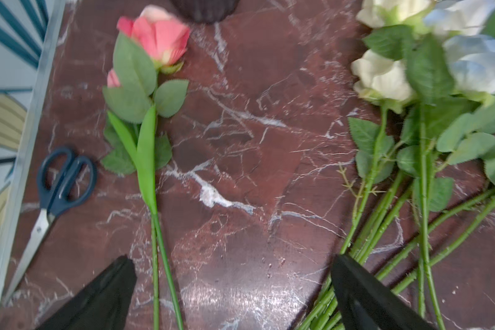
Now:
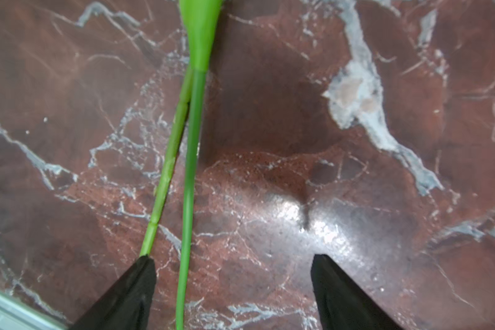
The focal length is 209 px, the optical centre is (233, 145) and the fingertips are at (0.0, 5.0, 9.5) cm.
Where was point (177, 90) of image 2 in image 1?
[150, 226]
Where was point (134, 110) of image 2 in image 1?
[134, 243]
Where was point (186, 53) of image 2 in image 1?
[149, 211]
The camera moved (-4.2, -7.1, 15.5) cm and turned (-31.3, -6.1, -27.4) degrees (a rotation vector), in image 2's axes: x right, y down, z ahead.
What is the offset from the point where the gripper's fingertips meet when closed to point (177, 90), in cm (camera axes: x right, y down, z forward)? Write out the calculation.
In image 1: (150, 226)
Lens distortion: small, but non-square pixels can throw off triangulation
Estimated depth ~ 9.4 cm
Right of the camera ~ -2.5 cm
Down from the camera ~ -2.3 cm
From the fingertips = (right, down, depth) - fingertips = (-2.5, -2.3, 9.4) - (0.0, 5.0, 9.5) = (-2.5, -7.3, -0.1) cm
Would closing now pinch that exact spot? no
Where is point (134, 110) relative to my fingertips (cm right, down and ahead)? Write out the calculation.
In image 1: (134, 243)
Lens distortion: small, but non-square pixels can throw off triangulation
Estimated depth ~ 10.1 cm
Right of the camera = (x - centre x) * depth / focal length = (134 - 233) * 10.1 / 209 = -4.8 cm
Down from the camera = (y - centre y) * depth / focal length = (110 - 145) * 10.1 / 209 = -1.7 cm
From the fingertips = (right, down, depth) - fingertips = (-4.8, -1.7, 10.1) - (0.0, 5.0, 9.5) = (-4.8, -6.7, 0.6) cm
Would closing now pinch that exact spot? no
